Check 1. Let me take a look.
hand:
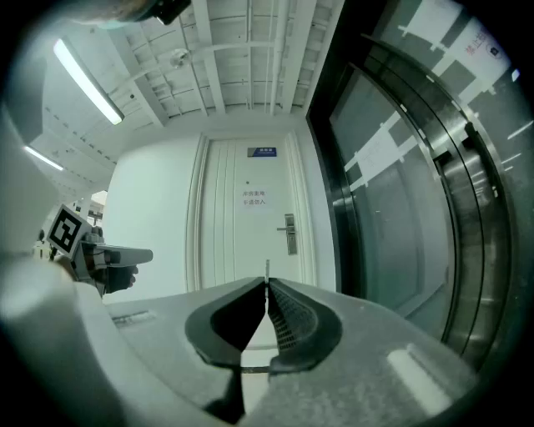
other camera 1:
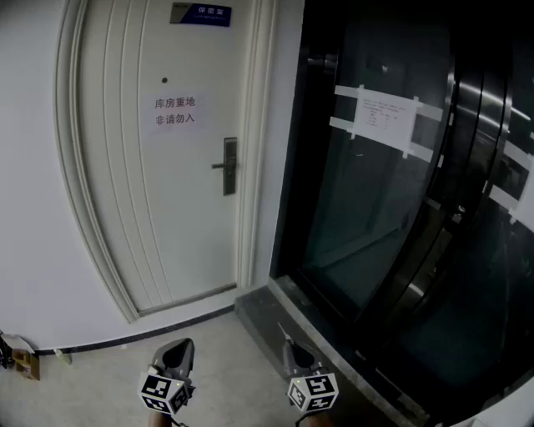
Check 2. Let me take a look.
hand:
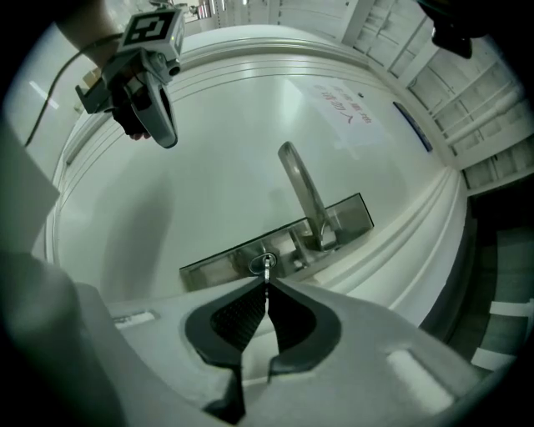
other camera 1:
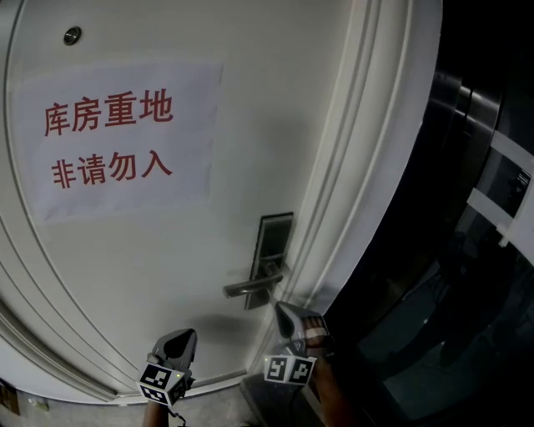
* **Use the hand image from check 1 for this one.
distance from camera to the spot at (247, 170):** 113 cm
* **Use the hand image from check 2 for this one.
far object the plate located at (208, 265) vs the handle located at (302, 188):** The plate
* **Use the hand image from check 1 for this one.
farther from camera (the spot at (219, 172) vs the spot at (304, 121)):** The spot at (304, 121)
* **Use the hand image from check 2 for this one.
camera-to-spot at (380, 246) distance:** 16 cm
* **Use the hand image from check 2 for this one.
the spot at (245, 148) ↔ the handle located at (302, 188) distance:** 14 cm
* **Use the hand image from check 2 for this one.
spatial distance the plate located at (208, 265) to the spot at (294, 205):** 16 cm
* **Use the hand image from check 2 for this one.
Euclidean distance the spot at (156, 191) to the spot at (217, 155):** 13 cm
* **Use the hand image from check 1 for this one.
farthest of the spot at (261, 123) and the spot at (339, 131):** The spot at (261, 123)
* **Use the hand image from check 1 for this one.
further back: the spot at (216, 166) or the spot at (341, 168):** The spot at (216, 166)
